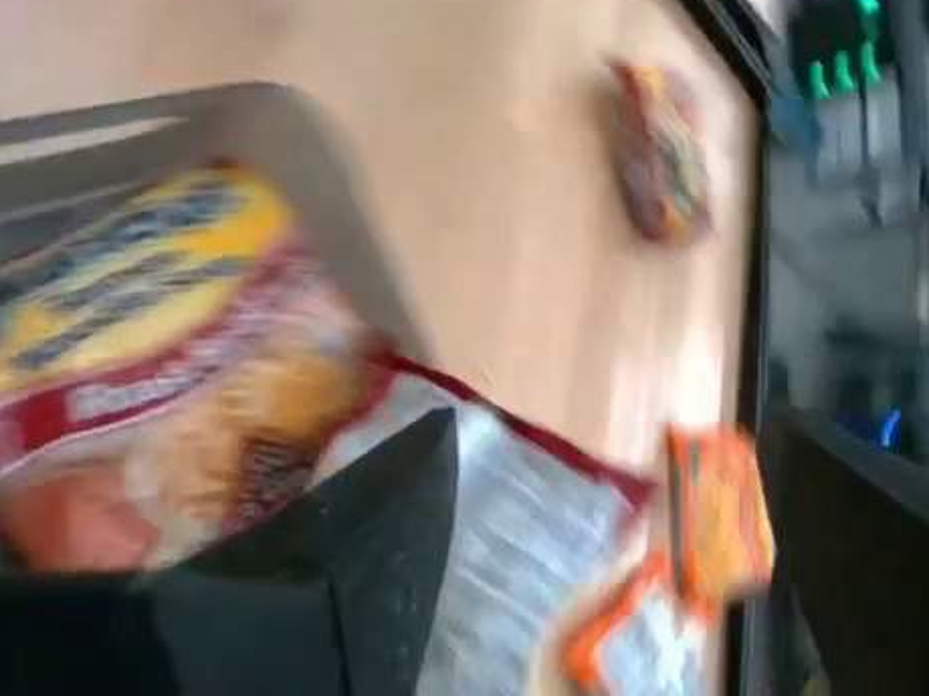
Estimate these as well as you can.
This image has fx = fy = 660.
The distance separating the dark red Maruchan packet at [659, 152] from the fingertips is 40.2 cm.
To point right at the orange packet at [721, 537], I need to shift 12.6 cm right and 26.3 cm down.
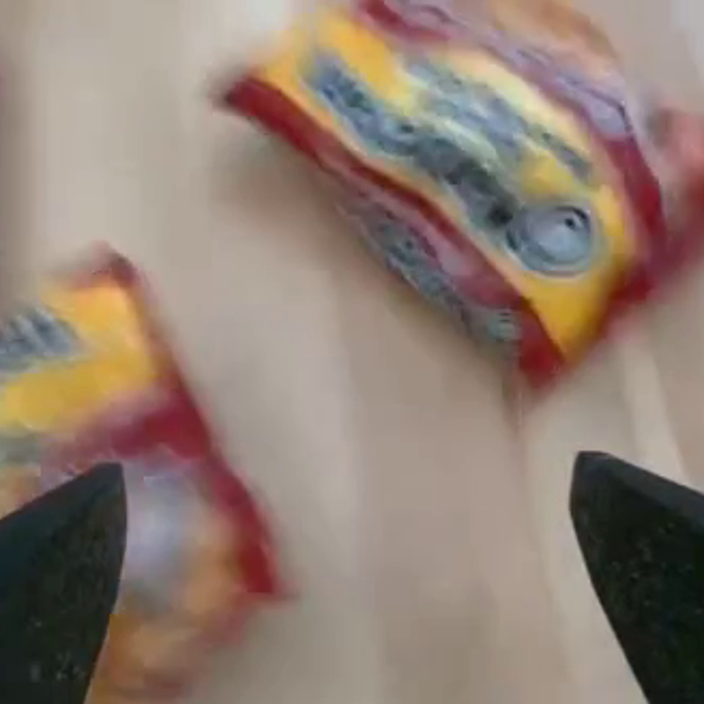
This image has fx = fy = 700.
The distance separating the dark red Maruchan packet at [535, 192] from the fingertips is 11.2 cm.
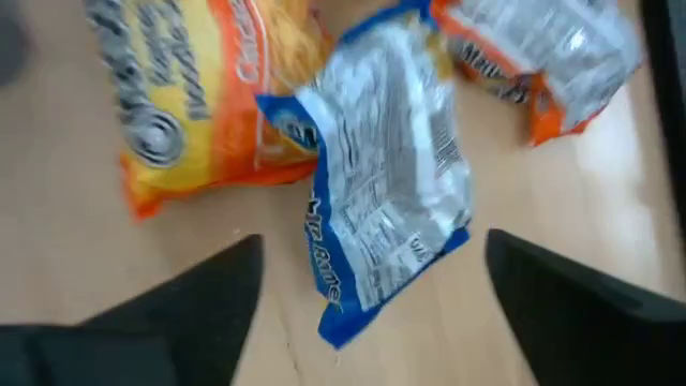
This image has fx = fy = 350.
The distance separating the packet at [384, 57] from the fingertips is 7.5 cm.
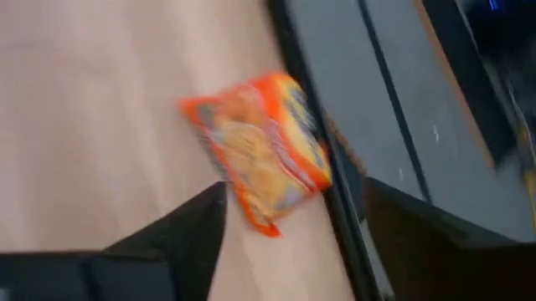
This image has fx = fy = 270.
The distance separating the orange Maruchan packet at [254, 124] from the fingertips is 13.5 cm.
